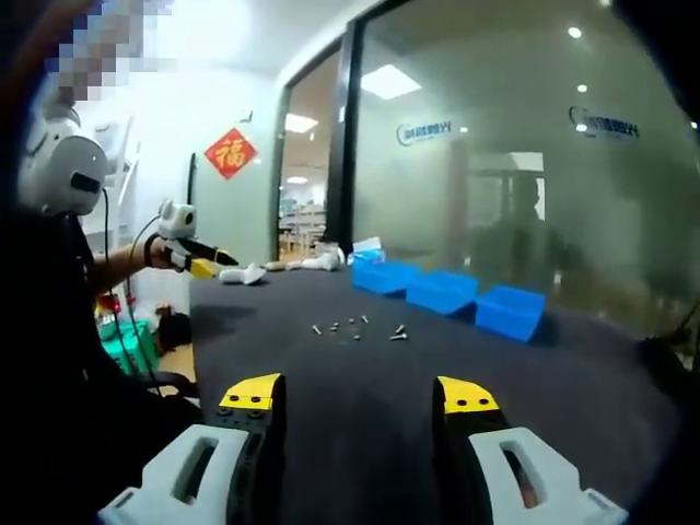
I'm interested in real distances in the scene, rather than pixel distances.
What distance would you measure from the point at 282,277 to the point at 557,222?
807 millimetres

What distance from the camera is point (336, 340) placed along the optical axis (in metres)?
0.326

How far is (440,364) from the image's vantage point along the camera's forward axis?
10.39 inches

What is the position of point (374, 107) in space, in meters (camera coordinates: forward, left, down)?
(0.872, -0.064, -0.744)

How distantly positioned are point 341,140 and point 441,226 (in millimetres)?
652

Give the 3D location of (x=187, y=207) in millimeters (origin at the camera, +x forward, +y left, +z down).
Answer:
(339, 329, -120)

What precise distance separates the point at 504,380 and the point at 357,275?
44.2 cm

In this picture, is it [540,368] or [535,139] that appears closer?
[540,368]

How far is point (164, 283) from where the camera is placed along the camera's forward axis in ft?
4.476

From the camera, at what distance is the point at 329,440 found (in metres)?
0.150

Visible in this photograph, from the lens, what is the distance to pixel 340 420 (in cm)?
17.4

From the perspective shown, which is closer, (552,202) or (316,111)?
(552,202)

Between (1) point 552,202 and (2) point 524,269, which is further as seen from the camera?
(2) point 524,269

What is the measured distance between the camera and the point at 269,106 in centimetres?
153.1

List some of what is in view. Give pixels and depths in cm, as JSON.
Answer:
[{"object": "bins", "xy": [444, 291], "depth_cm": 42.3}]

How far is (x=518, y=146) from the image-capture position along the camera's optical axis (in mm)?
476

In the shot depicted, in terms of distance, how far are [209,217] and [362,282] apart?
1.547 m

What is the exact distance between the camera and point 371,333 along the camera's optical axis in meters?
0.353
